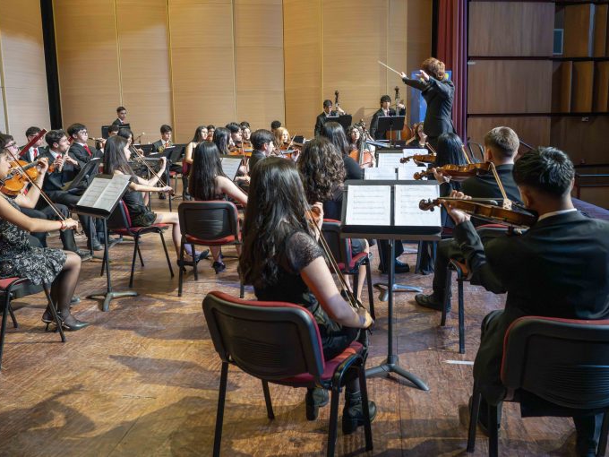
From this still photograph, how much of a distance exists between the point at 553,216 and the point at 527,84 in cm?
798

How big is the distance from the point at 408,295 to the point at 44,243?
3.38m

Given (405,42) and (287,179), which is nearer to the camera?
(287,179)

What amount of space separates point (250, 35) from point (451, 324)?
906 centimetres

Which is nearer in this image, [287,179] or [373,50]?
[287,179]

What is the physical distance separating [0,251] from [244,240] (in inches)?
80.4

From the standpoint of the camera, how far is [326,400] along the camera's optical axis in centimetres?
278

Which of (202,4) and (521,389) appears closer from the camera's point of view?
(521,389)

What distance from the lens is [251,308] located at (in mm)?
1876

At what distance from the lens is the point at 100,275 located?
510 centimetres

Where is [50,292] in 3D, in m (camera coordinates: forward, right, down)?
(3.97, -1.76, 0.44)

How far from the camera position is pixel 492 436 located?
1924 mm

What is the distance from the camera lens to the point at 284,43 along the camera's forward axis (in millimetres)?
11503

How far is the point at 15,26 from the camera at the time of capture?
9737 mm

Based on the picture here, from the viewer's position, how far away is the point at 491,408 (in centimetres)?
199

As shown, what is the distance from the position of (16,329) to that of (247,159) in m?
3.90

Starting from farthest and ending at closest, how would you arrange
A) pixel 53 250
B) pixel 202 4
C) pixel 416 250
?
pixel 202 4 > pixel 416 250 > pixel 53 250

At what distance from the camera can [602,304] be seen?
1.89 metres

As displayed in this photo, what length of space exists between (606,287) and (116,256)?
4858 millimetres

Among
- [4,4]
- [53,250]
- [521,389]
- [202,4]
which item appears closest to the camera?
[521,389]

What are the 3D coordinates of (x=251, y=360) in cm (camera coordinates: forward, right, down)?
(202, -19, 46)

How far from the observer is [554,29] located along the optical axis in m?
9.41

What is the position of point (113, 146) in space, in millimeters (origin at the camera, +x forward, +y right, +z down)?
(4948, -1645, -705)
